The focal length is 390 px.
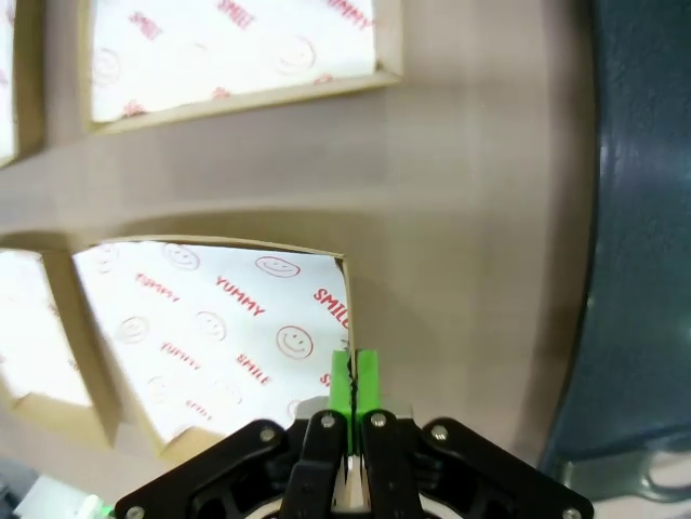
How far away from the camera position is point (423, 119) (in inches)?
5.88

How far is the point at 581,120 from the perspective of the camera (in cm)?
13.9

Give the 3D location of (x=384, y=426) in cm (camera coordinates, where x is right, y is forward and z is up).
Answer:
(1.0, 9.6, -4.4)

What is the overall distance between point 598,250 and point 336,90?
0.132 meters

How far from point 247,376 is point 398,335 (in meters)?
0.077

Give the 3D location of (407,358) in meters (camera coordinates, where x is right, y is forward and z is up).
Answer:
(0.030, 0.187, -0.049)

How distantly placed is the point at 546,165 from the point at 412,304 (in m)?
0.086

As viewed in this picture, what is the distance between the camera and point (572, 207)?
0.498 feet

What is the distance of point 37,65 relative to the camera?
0.153 meters

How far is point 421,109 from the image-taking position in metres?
0.148

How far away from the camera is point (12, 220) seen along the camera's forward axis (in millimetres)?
193

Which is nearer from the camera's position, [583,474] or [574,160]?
[574,160]

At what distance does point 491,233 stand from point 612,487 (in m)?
0.189

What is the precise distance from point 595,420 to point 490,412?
0.067 m

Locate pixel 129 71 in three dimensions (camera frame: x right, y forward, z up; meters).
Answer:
(-0.101, 0.150, 0.089)

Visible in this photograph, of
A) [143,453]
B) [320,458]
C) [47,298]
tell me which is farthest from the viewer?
[143,453]

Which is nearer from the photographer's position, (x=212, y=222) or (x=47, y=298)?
(x=212, y=222)

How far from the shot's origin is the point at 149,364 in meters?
0.196

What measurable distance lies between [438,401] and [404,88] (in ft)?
0.503

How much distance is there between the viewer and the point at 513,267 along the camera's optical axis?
6.49 inches

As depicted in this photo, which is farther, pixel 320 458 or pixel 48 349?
pixel 48 349

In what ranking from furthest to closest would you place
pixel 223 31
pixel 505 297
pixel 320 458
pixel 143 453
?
pixel 143 453 → pixel 505 297 → pixel 223 31 → pixel 320 458

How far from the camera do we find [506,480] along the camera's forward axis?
74mm
